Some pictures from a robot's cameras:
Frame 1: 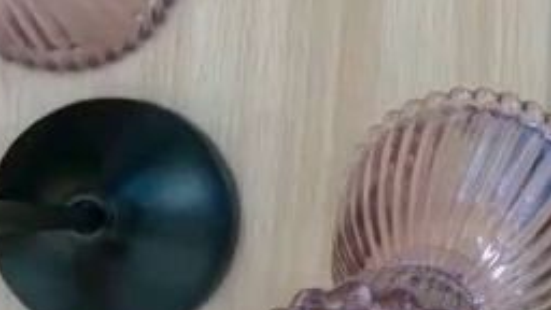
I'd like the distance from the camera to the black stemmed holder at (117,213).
19.4 cm.

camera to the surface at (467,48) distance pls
21.3 cm.

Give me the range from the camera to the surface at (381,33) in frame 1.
21.5 cm.

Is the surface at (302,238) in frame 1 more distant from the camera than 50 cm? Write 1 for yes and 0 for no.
0

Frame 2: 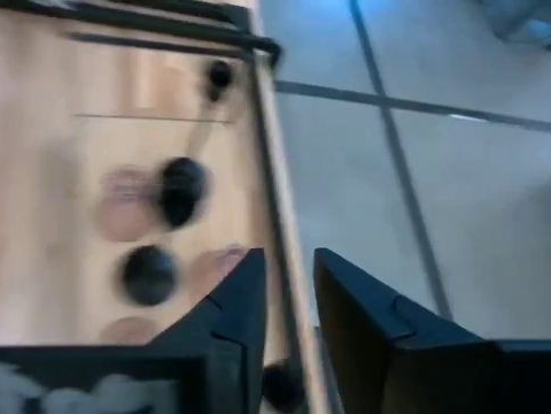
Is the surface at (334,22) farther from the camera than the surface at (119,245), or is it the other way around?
The surface at (334,22).

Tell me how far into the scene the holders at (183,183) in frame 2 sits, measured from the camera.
45.0 cm.

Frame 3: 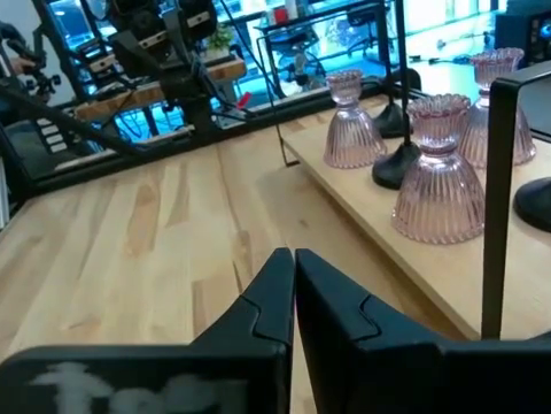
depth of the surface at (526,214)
25.9 cm.

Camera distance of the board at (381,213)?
31.3 cm.

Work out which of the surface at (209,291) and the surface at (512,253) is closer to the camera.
The surface at (512,253).

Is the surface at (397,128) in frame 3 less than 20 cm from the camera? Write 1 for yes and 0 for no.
0

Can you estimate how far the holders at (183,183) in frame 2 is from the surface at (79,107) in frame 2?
20.1 cm.

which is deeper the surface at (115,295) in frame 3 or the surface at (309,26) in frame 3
The surface at (309,26) in frame 3.

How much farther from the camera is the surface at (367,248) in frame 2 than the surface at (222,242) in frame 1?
143.8 cm.

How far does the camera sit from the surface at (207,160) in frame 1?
20.7 cm.

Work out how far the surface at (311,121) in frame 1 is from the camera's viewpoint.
21.4 cm.

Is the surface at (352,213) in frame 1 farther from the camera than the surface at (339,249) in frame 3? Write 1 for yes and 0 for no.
0

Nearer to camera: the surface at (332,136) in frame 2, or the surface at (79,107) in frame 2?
The surface at (79,107) in frame 2.

